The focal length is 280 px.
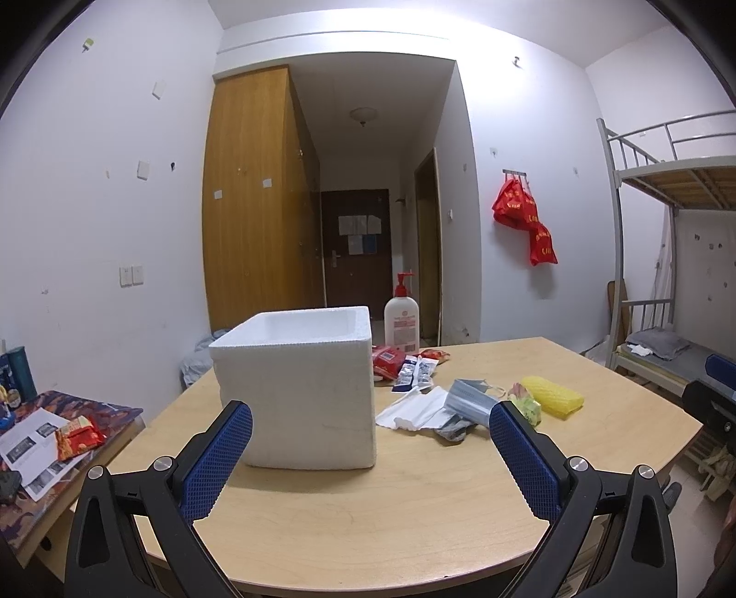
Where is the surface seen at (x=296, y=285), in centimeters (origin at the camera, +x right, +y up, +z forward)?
(-57.1, 27.1, 215.8)

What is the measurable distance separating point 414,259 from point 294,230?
1.790 meters

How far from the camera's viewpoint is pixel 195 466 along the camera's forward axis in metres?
0.063

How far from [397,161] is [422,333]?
274.1cm

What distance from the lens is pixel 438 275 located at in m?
2.809

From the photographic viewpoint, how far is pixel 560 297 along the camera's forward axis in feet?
5.926

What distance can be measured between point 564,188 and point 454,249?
107.9cm

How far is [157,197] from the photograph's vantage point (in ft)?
3.565

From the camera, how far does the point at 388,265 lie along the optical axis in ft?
14.226

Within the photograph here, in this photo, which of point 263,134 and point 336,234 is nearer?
point 263,134

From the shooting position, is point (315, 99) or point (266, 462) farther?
point (315, 99)

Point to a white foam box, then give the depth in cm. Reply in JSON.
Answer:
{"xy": [301, 387], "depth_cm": 27.5}

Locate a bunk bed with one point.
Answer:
(671, 258)

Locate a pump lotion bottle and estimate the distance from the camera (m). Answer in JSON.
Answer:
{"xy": [402, 322], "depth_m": 0.631}

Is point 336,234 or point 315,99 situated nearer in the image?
point 315,99

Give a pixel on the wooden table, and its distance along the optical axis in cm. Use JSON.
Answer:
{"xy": [390, 511], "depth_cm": 23.5}

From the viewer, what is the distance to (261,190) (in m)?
1.629

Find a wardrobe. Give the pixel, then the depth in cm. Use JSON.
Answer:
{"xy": [257, 203], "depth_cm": 164.4}

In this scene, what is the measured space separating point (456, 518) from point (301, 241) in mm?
2476

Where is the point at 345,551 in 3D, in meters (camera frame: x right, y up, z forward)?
(-0.021, -0.203, 0.186)

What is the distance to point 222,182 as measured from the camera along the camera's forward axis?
1.586m

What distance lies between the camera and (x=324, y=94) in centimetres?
198.9

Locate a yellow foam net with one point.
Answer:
(551,396)
